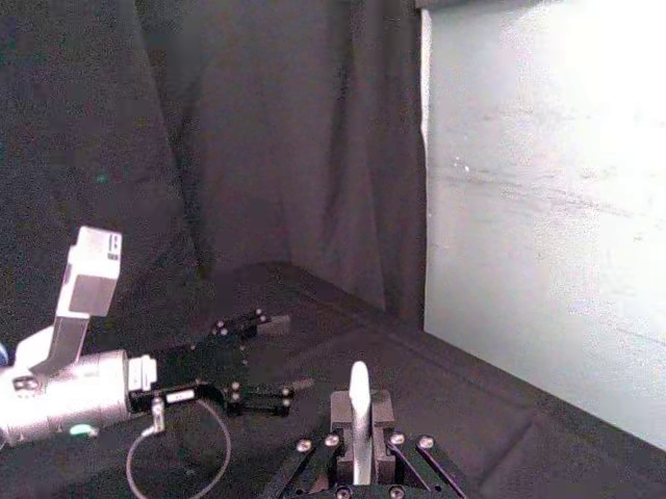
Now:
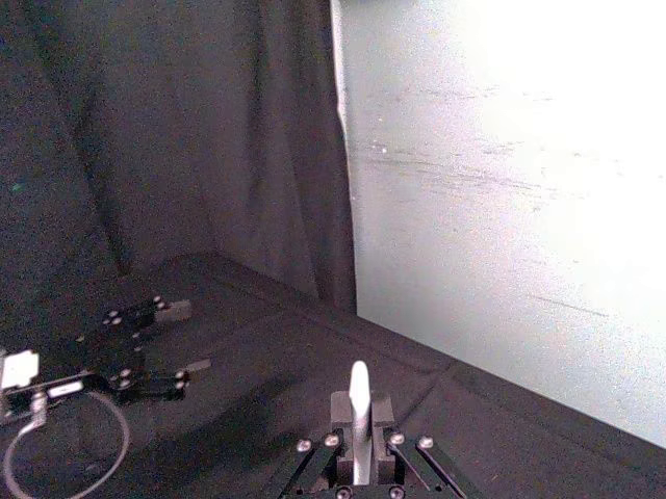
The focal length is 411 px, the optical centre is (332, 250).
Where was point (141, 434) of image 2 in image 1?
[235, 444]
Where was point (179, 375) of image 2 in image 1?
[285, 393]
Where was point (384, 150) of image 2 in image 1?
[467, 168]
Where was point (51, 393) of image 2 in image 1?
[168, 399]
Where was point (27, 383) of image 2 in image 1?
[149, 387]
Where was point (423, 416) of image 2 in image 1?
[520, 455]
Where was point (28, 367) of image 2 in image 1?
[149, 372]
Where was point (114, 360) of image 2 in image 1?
[224, 371]
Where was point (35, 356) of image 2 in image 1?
[153, 361]
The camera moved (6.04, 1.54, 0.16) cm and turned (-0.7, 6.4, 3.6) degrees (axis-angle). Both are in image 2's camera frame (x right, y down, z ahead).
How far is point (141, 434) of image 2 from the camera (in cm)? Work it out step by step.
In image 1: (235, 444)
Lens distortion: small
With the camera's turn undone = (235, 444) rotated by (0.7, -6.4, -3.6) degrees = (199, 451)
Shift in x = 199 - 141 = 58 px
Pixels from centre = 199 - 332 = -133 px
Depth = (focal length · move right - pixels from centre · move ahead) / shift = (411 · 6.04 - (-133) · 0.16) / 58 = (2482.44 - (-21.28)) / 58 = 2503.72 / 58 = 43.2 cm
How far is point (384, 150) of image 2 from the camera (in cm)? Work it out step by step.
In image 1: (467, 168)
Lens distortion: small
With the camera's turn undone = (467, 168) rotated by (0.7, -6.4, -3.6) degrees = (413, 159)
Shift in x = 413 - 384 = 29 px
Pixels from centre = 413 - 332 = 81 px
Depth = (focal length · move right - pixels from centre · move ahead) / shift = (411 · 6.04 - 81 · 0.16) / 29 = (2482.44 - 12.96) / 29 = 2469.48 / 29 = 85.2 cm
